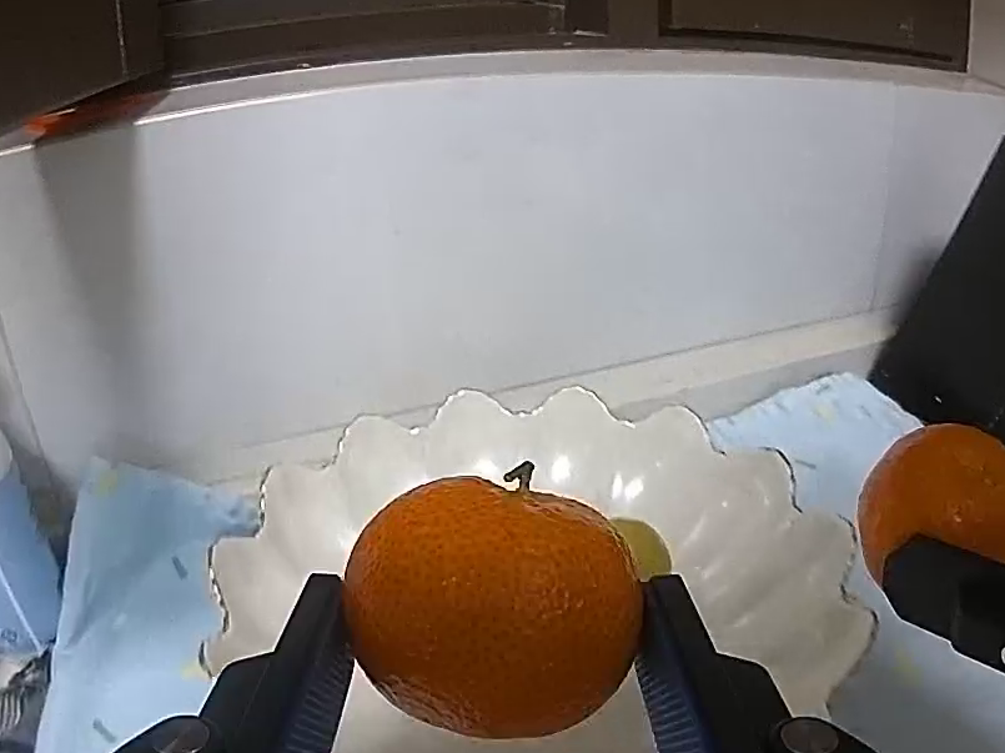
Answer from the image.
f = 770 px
[request] If the camera's axes are x forward, y left, z up, what are the coordinates of the round orange mandarin relative to the camera, in inches?
[reply] (3.9, 0.0, -1.1)
